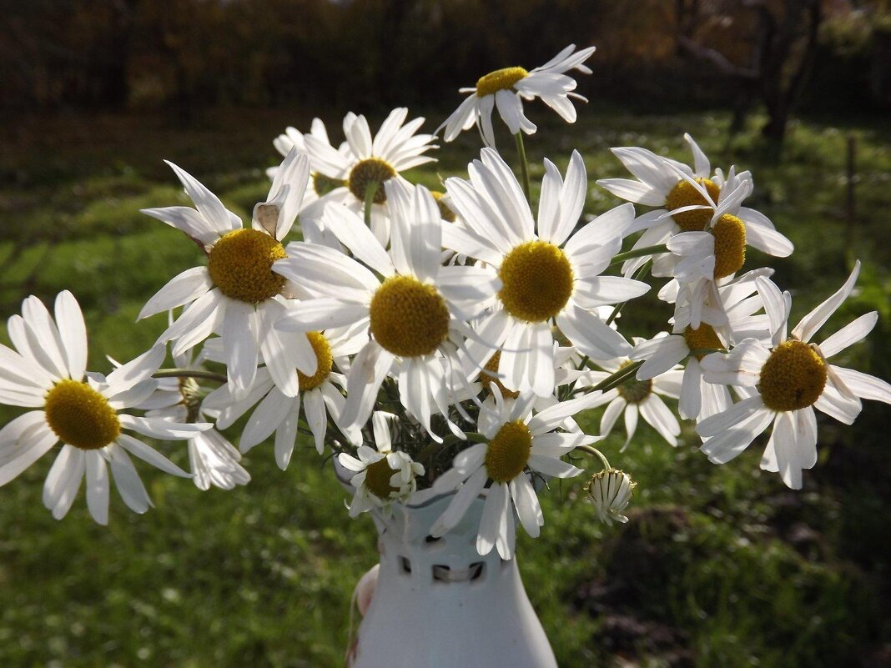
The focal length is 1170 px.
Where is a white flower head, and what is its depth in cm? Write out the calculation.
Pixel: (230, 270)
Edges: (234, 393), (292, 151)
Size in the image = √((292 − 234)² + (393 − 151)²) = 249 px
Physical size ≈ 5.4 cm
Depth = focal length × physical size / size in the image = 1170 × 5.4 / 249 = 25.4 cm
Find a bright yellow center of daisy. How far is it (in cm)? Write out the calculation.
Pixel: (408, 316)
Edges: (382, 283), (434, 350)
Size in the image = √((434 − 382)² + (350 − 283)²) = 85 px
Physical size ≈ 1.8 cm
Depth = focal length × physical size / size in the image = 1170 × 1.8 / 85 = 24.8 cm
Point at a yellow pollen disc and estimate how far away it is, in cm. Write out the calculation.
Pixel: (536, 280)
Edges: (527, 321), (544, 241)
Size in the image = √((544 − 527)² + (321 − 241)²) = 82 px
Physical size ≈ 1.7 cm
Depth = focal length × physical size / size in the image = 1170 × 1.7 / 82 = 24.3 cm
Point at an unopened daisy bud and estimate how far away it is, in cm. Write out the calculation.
Pixel: (611, 494)
Edges: (611, 469), (611, 524)
Size in the image = 524 − 469 = 55 px
Physical size ≈ 1.3 cm
Depth = focal length × physical size / size in the image = 1170 × 1.3 / 55 = 27.7 cm
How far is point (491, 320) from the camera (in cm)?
24.8
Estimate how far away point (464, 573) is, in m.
0.31
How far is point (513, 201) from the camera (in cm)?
24.9
